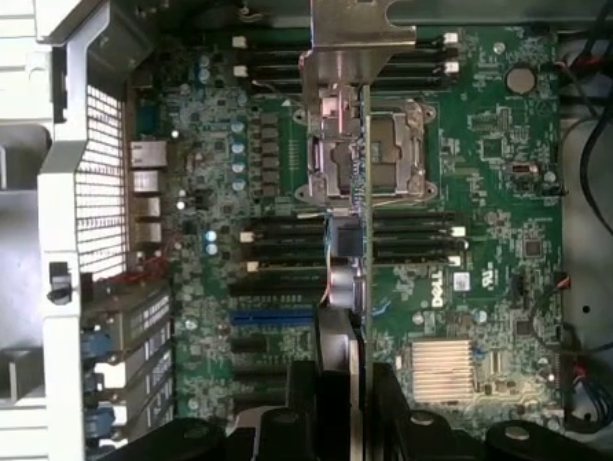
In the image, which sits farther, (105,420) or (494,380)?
(494,380)

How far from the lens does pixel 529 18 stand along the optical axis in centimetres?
37.9

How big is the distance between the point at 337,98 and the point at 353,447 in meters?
0.099

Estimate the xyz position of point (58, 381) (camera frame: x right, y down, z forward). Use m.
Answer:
(-0.112, 0.068, 0.246)

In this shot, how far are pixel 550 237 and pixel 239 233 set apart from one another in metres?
0.225

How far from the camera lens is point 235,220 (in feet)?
1.280

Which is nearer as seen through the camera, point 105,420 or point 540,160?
point 105,420

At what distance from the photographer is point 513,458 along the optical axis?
0.101 m

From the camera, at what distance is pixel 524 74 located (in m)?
0.387

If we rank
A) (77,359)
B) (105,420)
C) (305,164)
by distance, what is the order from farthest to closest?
(305,164), (105,420), (77,359)

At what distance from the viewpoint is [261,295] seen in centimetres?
39.2

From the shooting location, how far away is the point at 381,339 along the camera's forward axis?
0.398m

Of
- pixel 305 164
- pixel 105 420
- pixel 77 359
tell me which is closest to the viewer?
pixel 77 359

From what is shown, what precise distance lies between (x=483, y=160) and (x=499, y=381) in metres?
0.162

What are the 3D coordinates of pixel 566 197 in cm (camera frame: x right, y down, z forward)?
(19.3, -2.5, 40.1)

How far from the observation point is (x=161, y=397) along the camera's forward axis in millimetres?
364

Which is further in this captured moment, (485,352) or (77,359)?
(485,352)

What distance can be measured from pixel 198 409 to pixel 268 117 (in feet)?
0.711

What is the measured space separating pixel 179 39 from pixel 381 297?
9.27 inches

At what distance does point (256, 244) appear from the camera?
0.384 meters

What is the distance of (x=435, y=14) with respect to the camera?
0.368m

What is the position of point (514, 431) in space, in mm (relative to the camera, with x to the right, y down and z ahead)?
(42, 40, 110)

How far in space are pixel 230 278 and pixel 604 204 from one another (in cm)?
28.4
